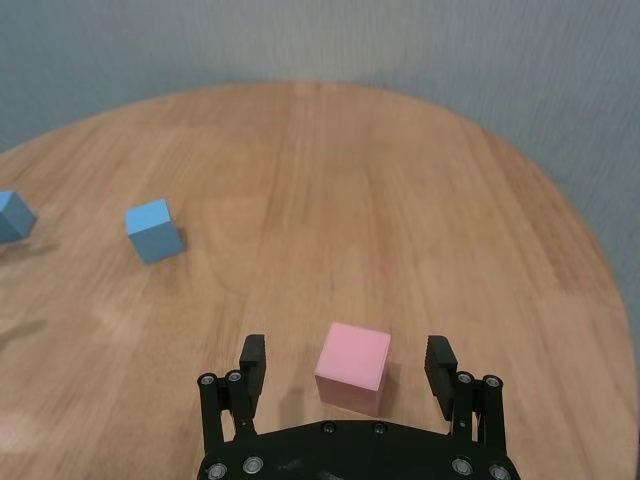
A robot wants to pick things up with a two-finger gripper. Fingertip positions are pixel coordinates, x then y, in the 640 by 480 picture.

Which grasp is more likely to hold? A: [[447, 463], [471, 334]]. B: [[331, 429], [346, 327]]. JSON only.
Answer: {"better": "B", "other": "misses"}

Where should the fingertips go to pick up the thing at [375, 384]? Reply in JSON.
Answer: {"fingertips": [[306, 363], [406, 390]]}

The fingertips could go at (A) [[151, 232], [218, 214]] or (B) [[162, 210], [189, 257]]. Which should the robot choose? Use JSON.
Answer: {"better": "B", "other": "finger_hits_object"}

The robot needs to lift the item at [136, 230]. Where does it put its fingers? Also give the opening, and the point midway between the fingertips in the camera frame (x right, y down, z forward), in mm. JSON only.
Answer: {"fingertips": [[124, 251], [193, 226]], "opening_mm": 53, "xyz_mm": [-121, -3, 296]}

